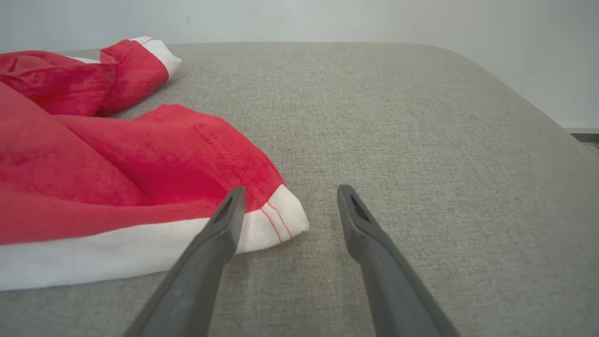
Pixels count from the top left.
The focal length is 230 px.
**What distance separates point x=302, y=67 from the camera? Reply in plain English.**
24.8 centimetres, roughly.

**am i right that point x=102, y=157 is further from camera than point x=446, y=155
Reply YES or NO.**
NO

**Quick sanity check: point x=96, y=259 more than 5 centimetres out from the camera? Reply YES or NO.**
YES

**Find the distance between point x=332, y=76 and point x=102, y=157. Reply in plain English.**
About 20.7 centimetres, straight-line.

**In this photo, does point x=332, y=76 lie less than 47 centimetres from the point the shot was taken from? Reply YES or NO.**
YES

**Is point x=433, y=206 more distant from the camera than 20 centimetres? Reply YES or NO.**
NO

